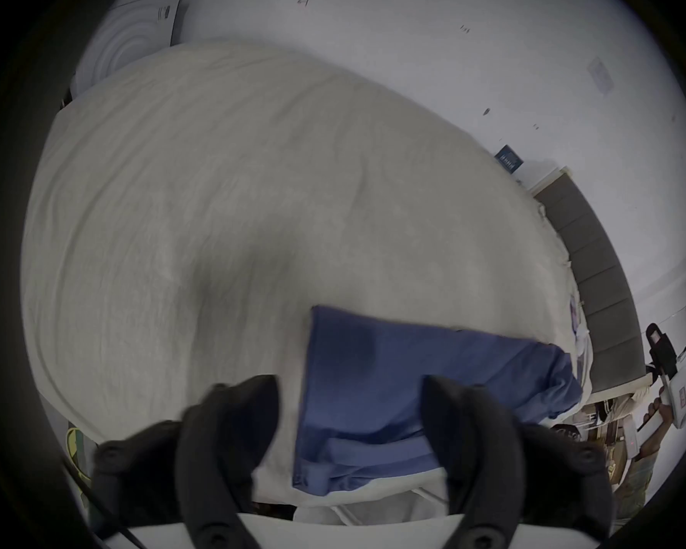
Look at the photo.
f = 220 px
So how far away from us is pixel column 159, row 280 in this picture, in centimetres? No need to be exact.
Looks like 14 cm.
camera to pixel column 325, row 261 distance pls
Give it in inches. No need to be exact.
That's 8 in.
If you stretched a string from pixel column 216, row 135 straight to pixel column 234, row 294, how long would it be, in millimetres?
Approximately 218 mm.
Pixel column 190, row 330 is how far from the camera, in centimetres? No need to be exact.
Maybe 13 cm.
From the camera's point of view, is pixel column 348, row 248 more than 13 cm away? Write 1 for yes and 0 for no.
1
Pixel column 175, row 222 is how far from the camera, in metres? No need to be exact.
Pixel column 175, row 222 sits about 0.16 m away.
